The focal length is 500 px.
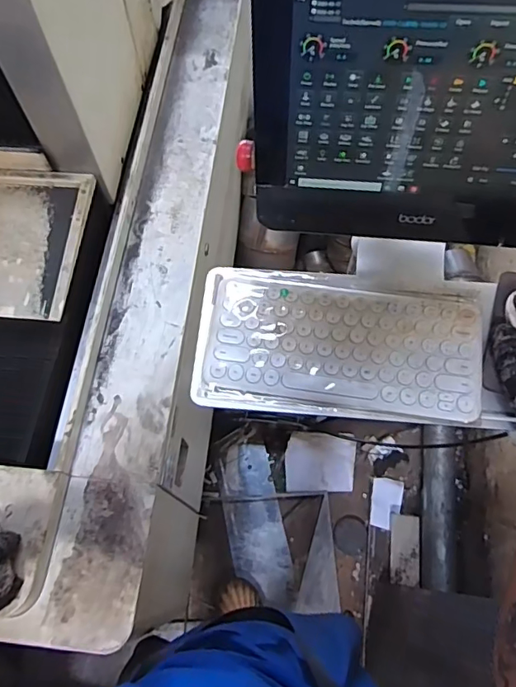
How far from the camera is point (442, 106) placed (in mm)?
405

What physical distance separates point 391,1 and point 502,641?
0.517 m

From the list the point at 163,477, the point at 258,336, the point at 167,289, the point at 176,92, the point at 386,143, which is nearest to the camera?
the point at 386,143

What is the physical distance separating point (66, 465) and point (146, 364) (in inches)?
8.47

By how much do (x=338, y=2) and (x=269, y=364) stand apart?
0.323 metres

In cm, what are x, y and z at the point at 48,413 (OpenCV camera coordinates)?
(-36.5, 12.2, 86.8)

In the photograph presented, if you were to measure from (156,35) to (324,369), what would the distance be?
1.118 metres

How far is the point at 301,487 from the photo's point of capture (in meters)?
1.553

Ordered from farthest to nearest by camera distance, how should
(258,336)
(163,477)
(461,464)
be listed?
(461,464) > (163,477) > (258,336)

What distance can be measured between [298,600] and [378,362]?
116.9 centimetres

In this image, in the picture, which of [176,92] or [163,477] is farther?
[176,92]

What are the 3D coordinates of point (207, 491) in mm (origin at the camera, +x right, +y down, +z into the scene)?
(-161, 472, 1601)

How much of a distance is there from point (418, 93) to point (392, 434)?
54.81 inches

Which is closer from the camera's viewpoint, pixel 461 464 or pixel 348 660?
pixel 348 660

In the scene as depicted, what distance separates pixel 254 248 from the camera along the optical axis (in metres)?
1.661

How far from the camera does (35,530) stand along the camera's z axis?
74.5cm

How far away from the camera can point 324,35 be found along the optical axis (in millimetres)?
371

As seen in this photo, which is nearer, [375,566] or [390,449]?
[375,566]

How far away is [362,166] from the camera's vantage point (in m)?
0.464

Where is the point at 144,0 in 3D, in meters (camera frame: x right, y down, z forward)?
(-0.261, -0.787, 1.136)

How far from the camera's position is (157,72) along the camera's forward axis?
1.206 m

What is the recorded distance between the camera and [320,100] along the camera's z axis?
414 millimetres

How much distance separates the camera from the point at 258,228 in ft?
5.347
